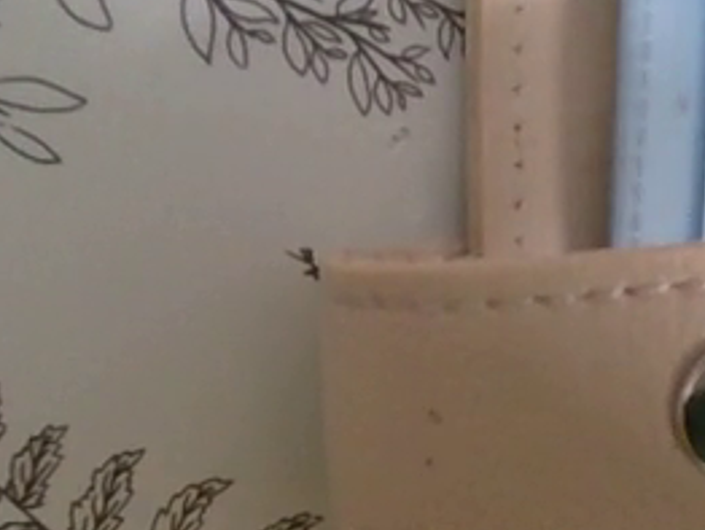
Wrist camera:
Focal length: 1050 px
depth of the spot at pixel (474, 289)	0.07 m
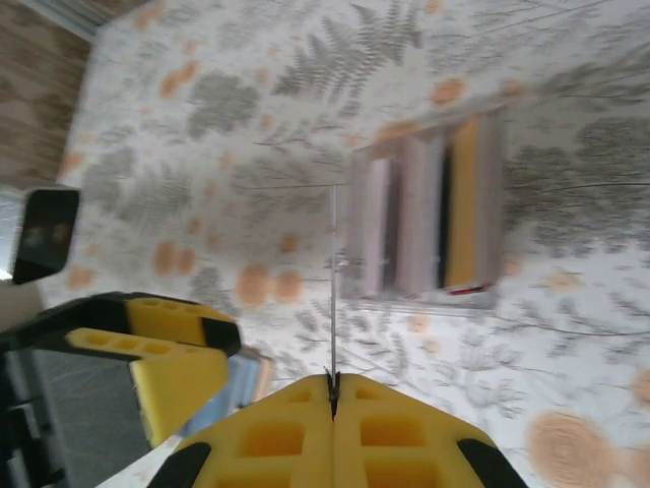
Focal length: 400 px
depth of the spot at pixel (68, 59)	0.72 m
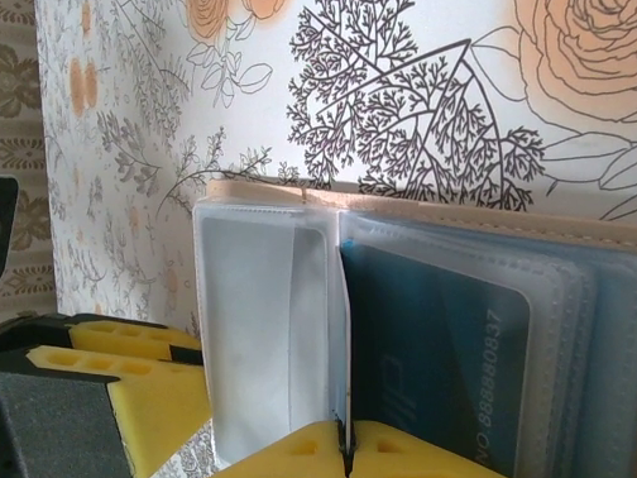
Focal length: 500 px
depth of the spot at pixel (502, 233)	0.09 m
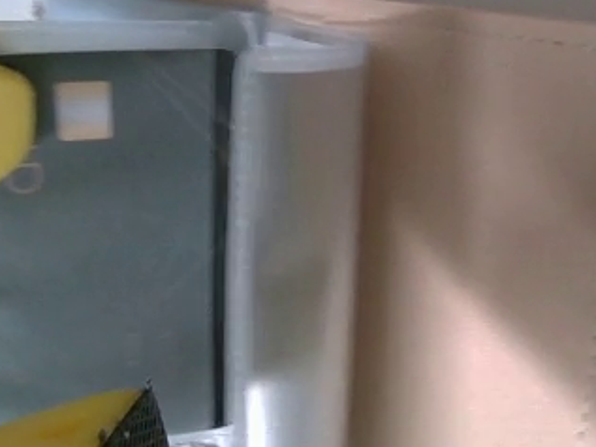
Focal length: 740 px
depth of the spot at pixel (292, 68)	0.11 m
